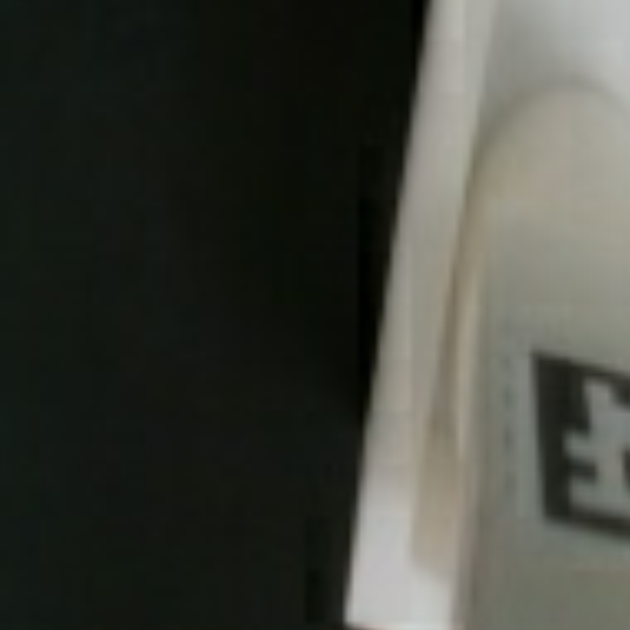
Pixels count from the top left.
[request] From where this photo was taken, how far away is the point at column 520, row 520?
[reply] 0.082 m
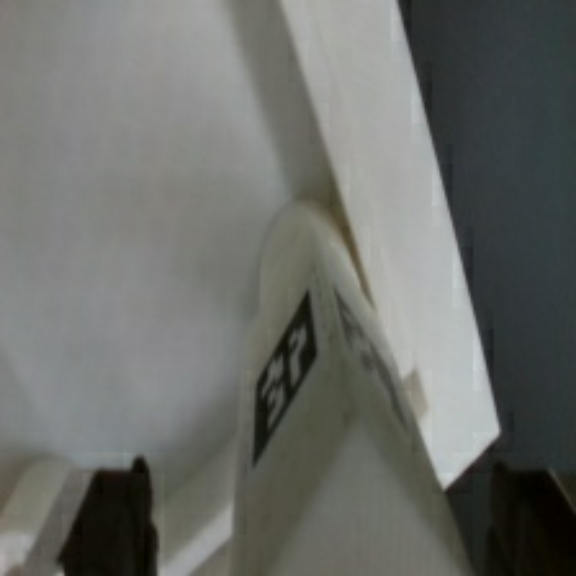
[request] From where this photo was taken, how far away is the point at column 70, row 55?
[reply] 0.137 m
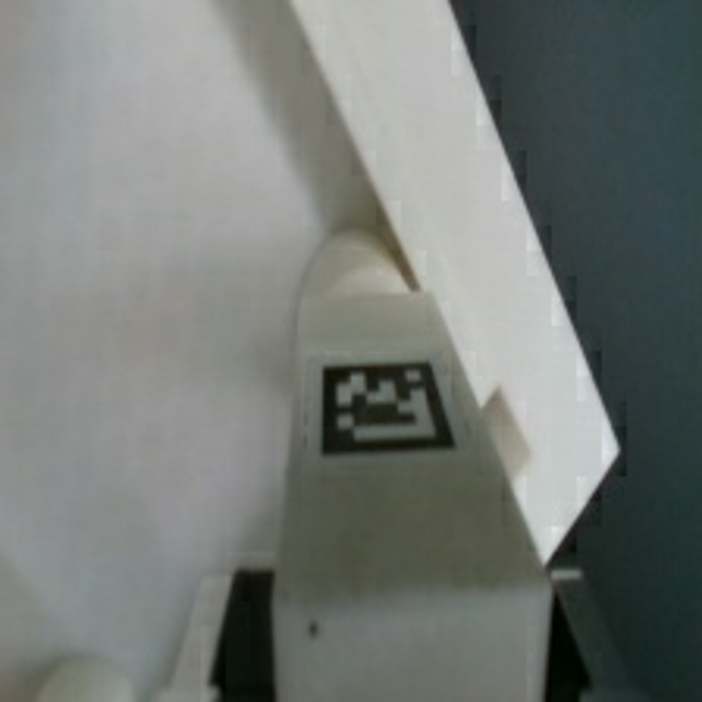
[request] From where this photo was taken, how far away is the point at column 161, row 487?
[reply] 0.154 m
